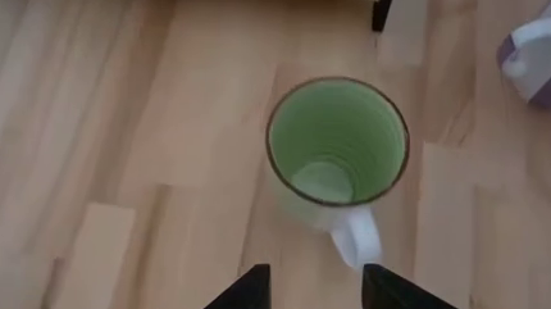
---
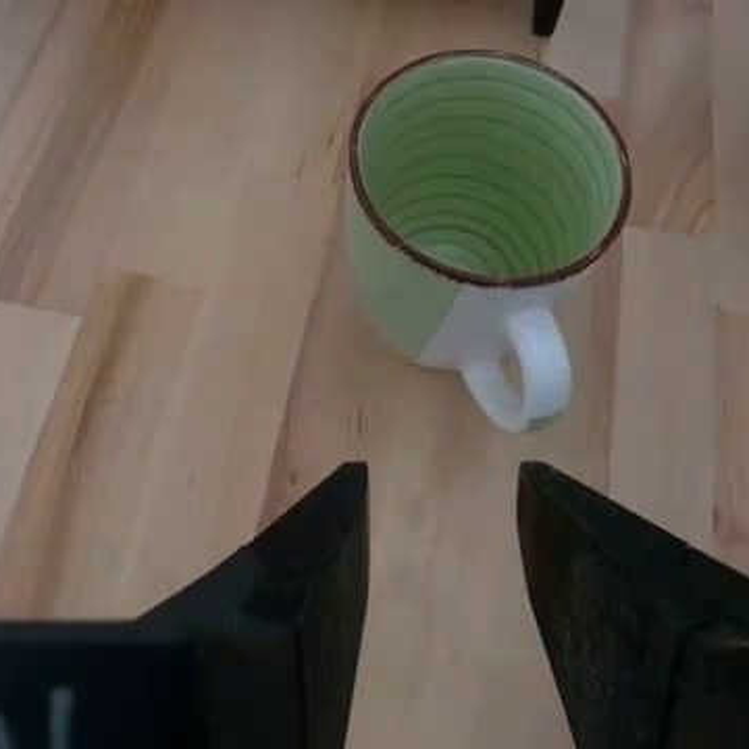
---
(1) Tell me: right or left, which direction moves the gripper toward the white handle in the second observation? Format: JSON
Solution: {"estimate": "right"}
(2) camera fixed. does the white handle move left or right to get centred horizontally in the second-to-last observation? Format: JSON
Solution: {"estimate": "left"}
